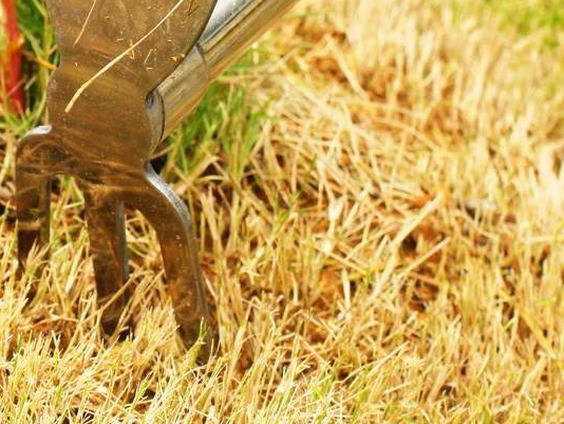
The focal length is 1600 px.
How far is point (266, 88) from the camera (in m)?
0.696
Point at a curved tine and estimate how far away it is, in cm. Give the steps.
Location: (177, 260)
Edge pixels: (150, 165), (205, 360)
Size in pixels = √((205 − 150)² + (360 − 165)²) = 203 px
Actual size ≈ 6.8 cm
Depth = focal length × actual size ÷ size in pixels = 1600 × 6.8 ÷ 203 = 53.6 cm
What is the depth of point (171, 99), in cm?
51.9
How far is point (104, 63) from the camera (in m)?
0.509
